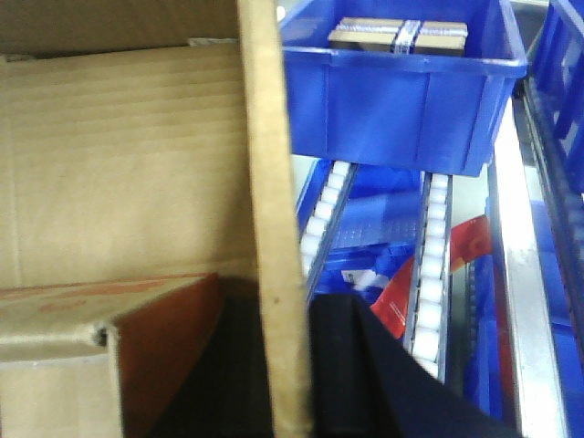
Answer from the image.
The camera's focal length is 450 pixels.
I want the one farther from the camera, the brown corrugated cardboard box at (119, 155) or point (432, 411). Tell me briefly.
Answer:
The brown corrugated cardboard box at (119, 155).
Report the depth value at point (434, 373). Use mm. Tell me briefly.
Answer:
Roughly 420 mm from the viewpoint.
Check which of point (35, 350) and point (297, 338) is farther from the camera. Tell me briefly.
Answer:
Point (35, 350), by depth.
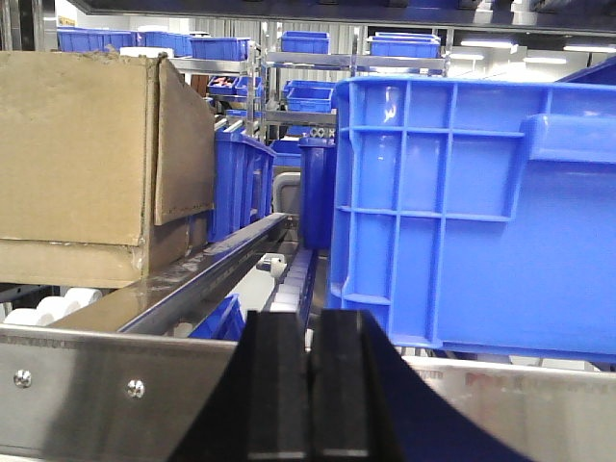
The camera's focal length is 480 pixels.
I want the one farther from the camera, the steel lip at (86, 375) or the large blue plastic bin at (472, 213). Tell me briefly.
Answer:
The large blue plastic bin.
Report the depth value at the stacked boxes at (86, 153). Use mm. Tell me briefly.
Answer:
Roughly 394 mm from the viewpoint.
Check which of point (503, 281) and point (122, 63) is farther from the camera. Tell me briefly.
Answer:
Point (122, 63), by depth.
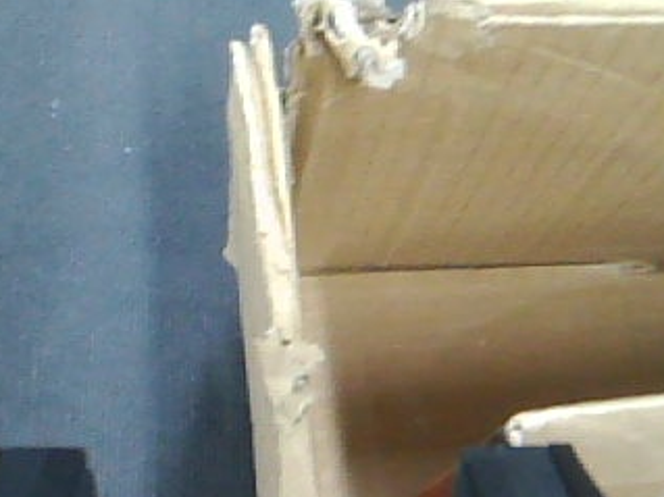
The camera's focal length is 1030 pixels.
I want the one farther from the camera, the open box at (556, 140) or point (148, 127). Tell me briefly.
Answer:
Point (148, 127).
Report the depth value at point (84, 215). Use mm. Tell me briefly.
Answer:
Roughly 423 mm from the viewpoint.
